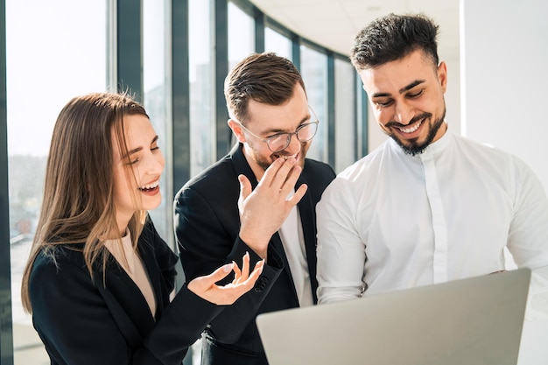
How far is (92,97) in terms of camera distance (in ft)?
4.23

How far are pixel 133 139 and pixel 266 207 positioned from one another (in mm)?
361

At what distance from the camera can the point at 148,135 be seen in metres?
1.33

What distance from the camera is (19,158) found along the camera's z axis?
183 centimetres

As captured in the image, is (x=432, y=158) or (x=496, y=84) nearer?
(x=432, y=158)

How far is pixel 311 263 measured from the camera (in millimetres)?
1531

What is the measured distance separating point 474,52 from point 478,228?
1446 mm

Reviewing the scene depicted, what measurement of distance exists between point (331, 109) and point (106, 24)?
502 centimetres

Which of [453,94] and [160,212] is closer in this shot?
[160,212]

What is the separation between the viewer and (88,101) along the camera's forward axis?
1.27 meters

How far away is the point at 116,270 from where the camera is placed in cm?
126

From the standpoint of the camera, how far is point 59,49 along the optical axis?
210 centimetres

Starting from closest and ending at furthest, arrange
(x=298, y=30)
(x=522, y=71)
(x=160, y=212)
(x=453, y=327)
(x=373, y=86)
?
(x=453, y=327), (x=373, y=86), (x=522, y=71), (x=160, y=212), (x=298, y=30)

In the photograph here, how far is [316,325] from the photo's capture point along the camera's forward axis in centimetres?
70

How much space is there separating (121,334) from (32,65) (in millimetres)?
1162

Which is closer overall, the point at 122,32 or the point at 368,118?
the point at 122,32

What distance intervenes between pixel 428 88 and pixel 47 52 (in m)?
1.44

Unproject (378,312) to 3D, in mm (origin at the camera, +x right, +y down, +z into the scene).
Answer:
(141, 175, 717)

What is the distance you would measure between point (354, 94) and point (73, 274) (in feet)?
24.6

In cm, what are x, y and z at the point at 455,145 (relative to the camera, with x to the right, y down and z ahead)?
(50, -10, 147)

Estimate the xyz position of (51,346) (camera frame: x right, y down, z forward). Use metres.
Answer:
(-0.49, 0.36, 1.16)

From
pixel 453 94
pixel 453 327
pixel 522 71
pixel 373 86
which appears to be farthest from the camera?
pixel 453 94

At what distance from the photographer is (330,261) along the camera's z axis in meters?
1.37
